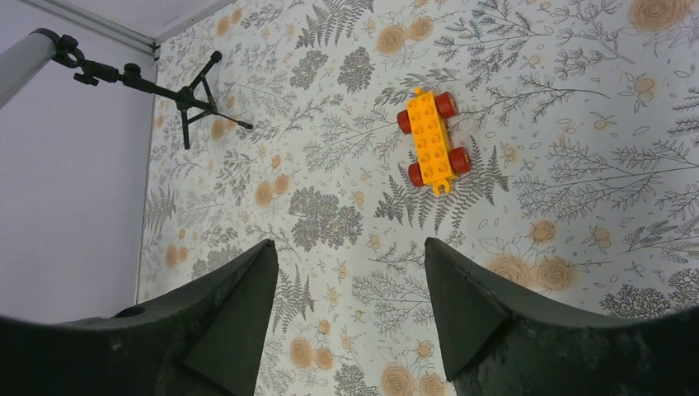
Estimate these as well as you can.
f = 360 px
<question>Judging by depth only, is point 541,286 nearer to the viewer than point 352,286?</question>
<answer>yes</answer>
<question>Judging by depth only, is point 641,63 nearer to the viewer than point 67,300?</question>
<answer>yes</answer>
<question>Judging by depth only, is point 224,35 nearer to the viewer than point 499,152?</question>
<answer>no</answer>
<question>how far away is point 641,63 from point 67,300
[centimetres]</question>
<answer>99.7 cm</answer>
